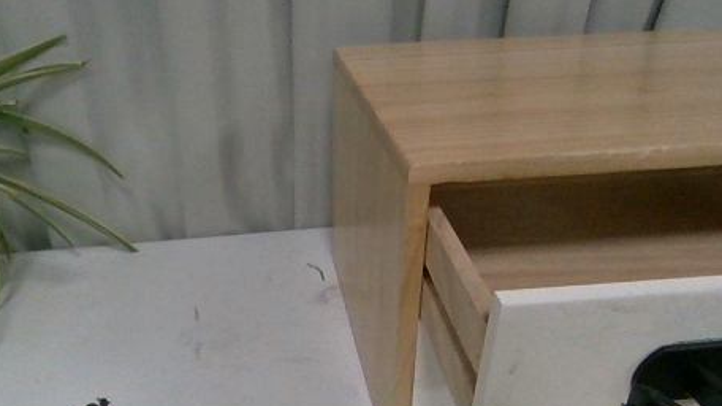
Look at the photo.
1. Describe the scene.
A light wooden cabinet with an open, white-fronted drawer stands on a white surface. Long green leaves reach in from the left, and a pale, curtain-like backdrop hangs behind.
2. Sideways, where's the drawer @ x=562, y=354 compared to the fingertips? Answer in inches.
Right 3.7 inches.
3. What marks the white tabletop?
It has a few small dark scuffs and smudges.
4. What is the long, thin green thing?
A plant's leaves
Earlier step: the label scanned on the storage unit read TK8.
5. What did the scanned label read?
The scanned label read TK8.
